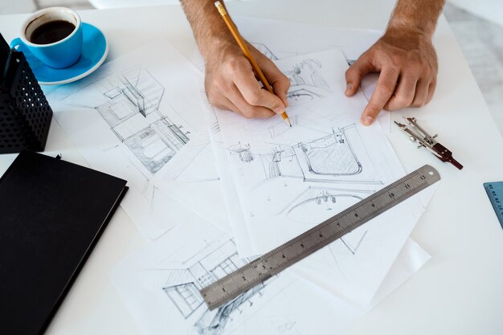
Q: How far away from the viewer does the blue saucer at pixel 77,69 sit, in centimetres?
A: 81.3 cm
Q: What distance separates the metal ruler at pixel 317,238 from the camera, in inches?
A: 27.2 in
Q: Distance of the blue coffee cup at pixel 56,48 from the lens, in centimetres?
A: 77.0 cm
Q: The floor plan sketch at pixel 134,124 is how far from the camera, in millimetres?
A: 788 mm
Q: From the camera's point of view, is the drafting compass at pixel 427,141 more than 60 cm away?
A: yes
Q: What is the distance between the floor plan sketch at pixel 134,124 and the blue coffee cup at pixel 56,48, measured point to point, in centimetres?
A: 13.8 cm
